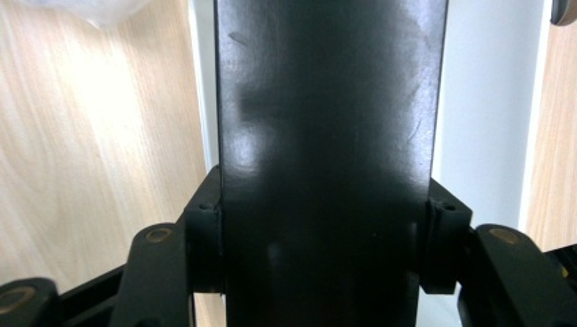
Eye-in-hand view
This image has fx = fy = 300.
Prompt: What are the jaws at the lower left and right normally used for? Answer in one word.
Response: Gripping

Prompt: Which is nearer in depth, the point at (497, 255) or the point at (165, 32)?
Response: the point at (497, 255)

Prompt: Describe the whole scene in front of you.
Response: A large, shiny black object fills the middle of the view, with black gripper parts on both sides of it. Behind it is a pale, tray-like surface on a light wood-grain table. Something whitish and translucent is partly visible at the top left.

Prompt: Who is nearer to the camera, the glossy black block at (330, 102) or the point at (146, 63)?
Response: the glossy black block at (330, 102)

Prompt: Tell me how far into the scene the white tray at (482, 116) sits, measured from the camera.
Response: approximately 0.261m

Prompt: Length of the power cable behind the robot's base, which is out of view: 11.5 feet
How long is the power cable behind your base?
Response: The power cable behind my base is 11.5 feet long.

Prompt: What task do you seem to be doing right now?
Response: I seem to be gripping a black, box-shaped object over a white tray or board.

